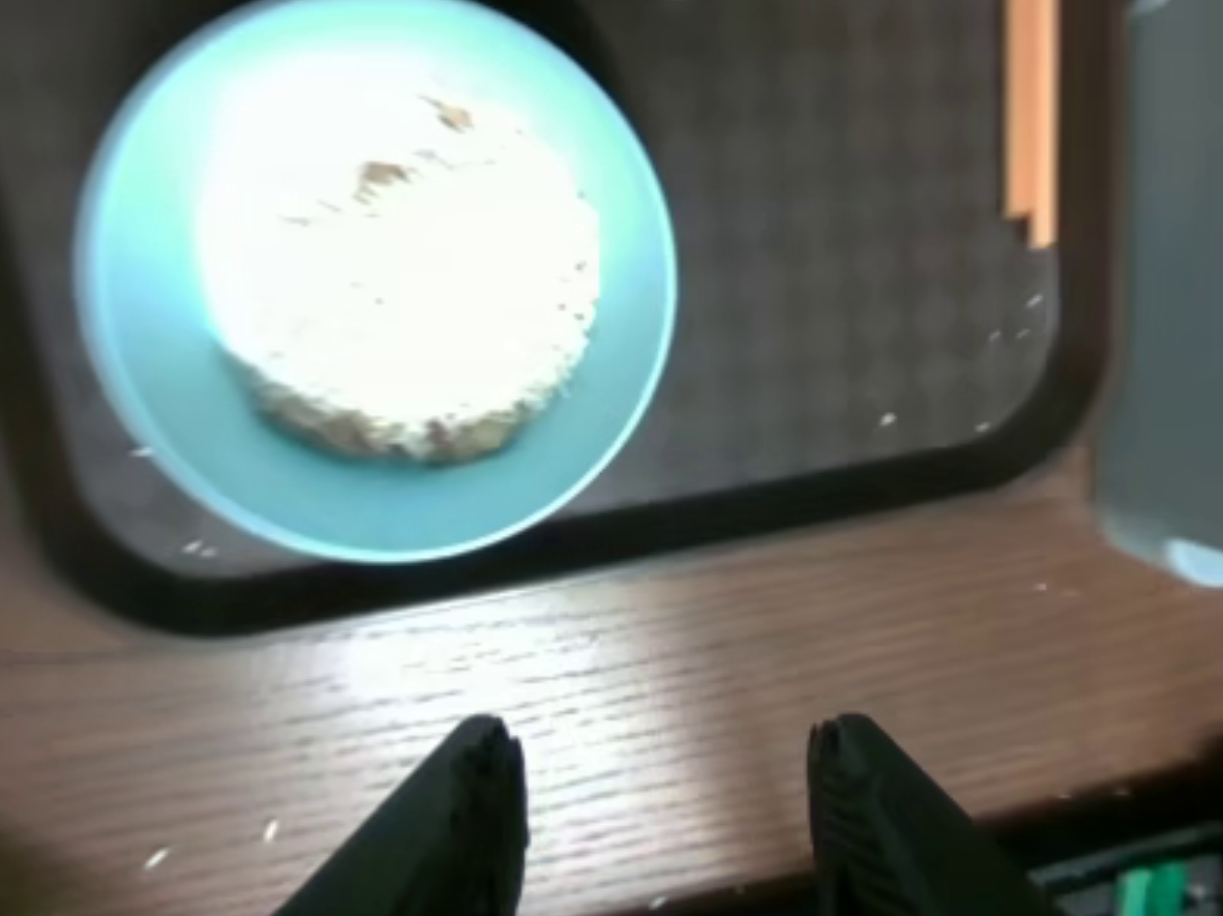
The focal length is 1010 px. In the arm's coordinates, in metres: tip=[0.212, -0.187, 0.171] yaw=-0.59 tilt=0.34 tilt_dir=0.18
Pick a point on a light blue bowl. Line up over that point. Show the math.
Light blue bowl: pixel (342, 507)
Going straight down, the gripper lands at: (489, 403)
Offset right in the image: about -0.035 m
Offset up in the image: about -0.019 m
Image right, in the arm's axes = (cos(yaw), sin(yaw)) = (cos(-0.59), sin(-0.59)) = (0.831, -0.556)
Image up, in the arm's axes = (-sin(yaw), cos(yaw)) = (0.556, 0.831)
Move = offset right * image right + offset up * image up = -0.035 * (0.831, -0.556) + (-0.019) * (0.556, 0.831) = (-0.040, 0.004) m
New position = tip + move = (0.212, -0.187) + (-0.040, 0.004) = (0.172, -0.183) m
Distance to move = sqrt((-0.040)^2 + 0.004^2) = 0.040 m
Already lined up (within 0.02 m)? 0.040 >= 0.02, so no
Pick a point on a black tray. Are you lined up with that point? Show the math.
Black tray: pixel (886, 361)
Going straight down, the gripper lands at: (489, 403)
Offset right in the image: about 0.114 m
Offset up in the image: about 0.005 m
Image right, in the arm's axes = (cos(yaw), sin(yaw)) = (cos(-0.59), sin(-0.59)) = (0.831, -0.556)
Image up, in the arm's axes = (-sin(yaw), cos(yaw)) = (0.556, 0.831)
Move = offset right * image right + offset up * image up = 0.114 * (0.831, -0.556) + 0.005 * (0.556, 0.831) = (0.098, -0.059) m
New position = tip + move = (0.212, -0.187) + (0.098, -0.059) = (0.310, -0.246) m
Distance to move = sqrt(0.098^2 + (-0.059)^2) = 0.114 m
Lined up (within 0.02 m)? 0.114 >= 0.02, so no
